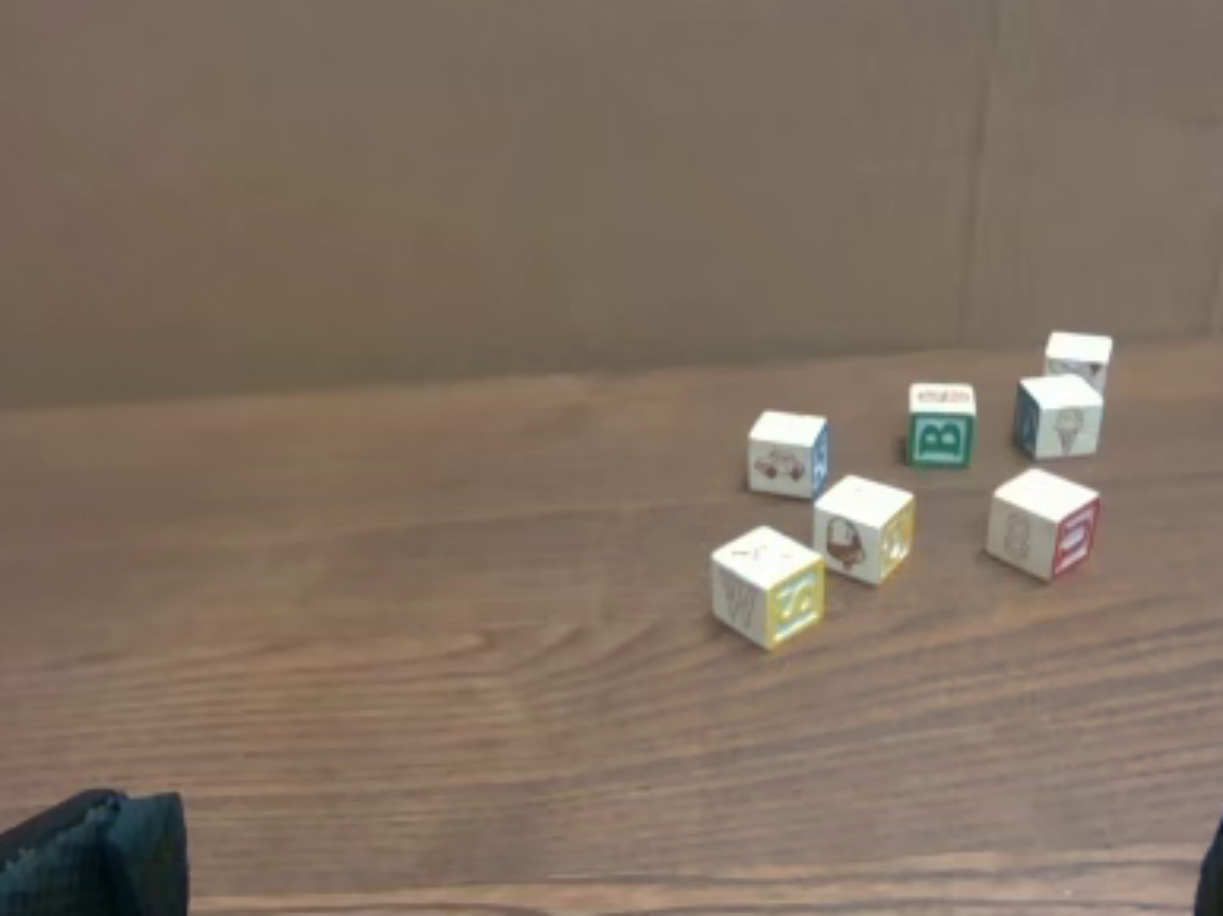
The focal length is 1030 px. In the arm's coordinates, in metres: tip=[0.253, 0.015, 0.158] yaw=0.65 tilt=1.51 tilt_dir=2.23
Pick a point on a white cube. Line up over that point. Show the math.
White cube: pixel (1047, 511)
Where the gripper would land: below the image
Error right in the image ≈ 0.146 m
Error up in the image ≈ 0.280 m
Image right, in the arm's axes = (cos(yaw), sin(yaw)) = (cos(0.65), sin(0.65)) = (0.796, 0.605)
Image up, in the arm's axes = (-sin(yaw), cos(yaw)) = (-0.605, 0.796)
Move = error right * image right + error up * image up = 0.146 * (0.796, 0.605) + 0.280 * (-0.605, 0.796) = (-0.053, 0.311) m
Target = tip + move = (0.253, 0.015) + (-0.053, 0.311) = (0.200, 0.326) m
Length of the move = sqrt((-0.053)^2 + 0.311^2) = 0.315 m
Lined up before moving (within 0.02 m)? 0.315 >= 0.02, so no
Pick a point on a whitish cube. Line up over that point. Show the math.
Whitish cube: pixel (765, 565)
Where the gripper would land: below the image
Error right in the image ≈ 0.034 m
Error up in the image ≈ 0.253 m
Image right, in the arm's axes = (cos(yaw), sin(yaw)) = (cos(0.65), sin(0.65)) = (0.796, 0.605)
Image up, in the arm's axes = (-sin(yaw), cos(yaw)) = (-0.605, 0.796)
Move = error right * image right + error up * image up = 0.034 * (0.796, 0.605) + 0.253 * (-0.605, 0.796) = (-0.126, 0.222) m
Target = tip + move = (0.253, 0.015) + (-0.126, 0.222) = (0.127, 0.237) m
Length of the move = sqrt((-0.126)^2 + 0.222^2) = 0.255 m
Lined up before moving (within 0.02 m)? 0.255 >= 0.02, so no
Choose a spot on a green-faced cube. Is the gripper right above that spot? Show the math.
Green-faced cube: pixel (942, 400)
Where the gripper would land: below the image
Error right in the image ≈ 0.130 m
Error up in the image ≈ 0.384 m
Image right, in the arm's axes = (cos(yaw), sin(yaw)) = (cos(0.65), sin(0.65)) = (0.796, 0.605)
Image up, in the arm's axes = (-sin(yaw), cos(yaw)) = (-0.605, 0.796)
Move = error right * image right + error up * image up = 0.130 * (0.796, 0.605) + 0.384 * (-0.605, 0.796) = (-0.129, 0.384) m
Target = tip + move = (0.253, 0.015) + (-0.129, 0.384) = (0.124, 0.399) m
Length of the move = sqrt((-0.129)^2 + 0.384^2) = 0.405 m
Lined up (within 0.02 m)? 0.405 >= 0.02, so no
